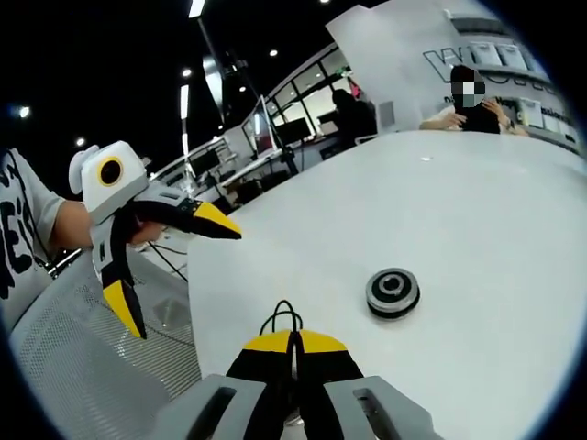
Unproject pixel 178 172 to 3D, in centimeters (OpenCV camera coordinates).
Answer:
(-236.7, -122.2, 327.4)

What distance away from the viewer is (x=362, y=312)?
14.3cm

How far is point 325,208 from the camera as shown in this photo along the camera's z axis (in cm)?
33.9

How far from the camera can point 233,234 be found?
158 millimetres

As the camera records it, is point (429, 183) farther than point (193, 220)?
Yes

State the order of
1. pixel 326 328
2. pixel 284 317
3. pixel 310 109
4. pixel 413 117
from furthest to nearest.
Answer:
pixel 310 109 → pixel 413 117 → pixel 284 317 → pixel 326 328

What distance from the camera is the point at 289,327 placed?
0.524ft

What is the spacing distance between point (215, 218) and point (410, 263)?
0.181 m

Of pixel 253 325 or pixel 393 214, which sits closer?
pixel 253 325

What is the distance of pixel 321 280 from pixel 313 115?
11.006ft

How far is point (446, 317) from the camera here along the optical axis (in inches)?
3.94

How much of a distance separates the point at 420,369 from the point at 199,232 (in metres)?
0.203

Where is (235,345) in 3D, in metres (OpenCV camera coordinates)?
(-0.059, 0.110, 0.162)

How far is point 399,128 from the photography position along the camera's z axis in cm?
147.8

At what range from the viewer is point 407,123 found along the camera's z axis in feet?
4.576

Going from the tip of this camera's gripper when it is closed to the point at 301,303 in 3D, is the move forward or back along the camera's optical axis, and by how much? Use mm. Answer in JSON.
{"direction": "forward", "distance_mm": 54}

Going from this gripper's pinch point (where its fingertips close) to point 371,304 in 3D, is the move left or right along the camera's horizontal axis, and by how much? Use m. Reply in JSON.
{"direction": "right", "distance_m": 0.053}

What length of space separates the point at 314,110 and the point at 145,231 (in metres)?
3.352

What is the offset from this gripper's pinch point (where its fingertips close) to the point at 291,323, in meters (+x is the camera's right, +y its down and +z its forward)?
(-0.008, 0.020, 0.038)

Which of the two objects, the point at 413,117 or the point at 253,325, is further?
the point at 413,117

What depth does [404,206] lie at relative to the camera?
23.9cm

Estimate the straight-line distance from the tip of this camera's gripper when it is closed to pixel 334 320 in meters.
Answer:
0.037

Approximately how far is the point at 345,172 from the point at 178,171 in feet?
12.792

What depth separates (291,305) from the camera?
18.2 centimetres

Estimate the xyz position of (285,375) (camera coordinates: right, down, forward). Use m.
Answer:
(-0.004, 0.056, 0.062)

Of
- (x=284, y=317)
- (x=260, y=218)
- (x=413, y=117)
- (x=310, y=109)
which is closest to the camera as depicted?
(x=284, y=317)

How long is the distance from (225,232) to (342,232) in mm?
156
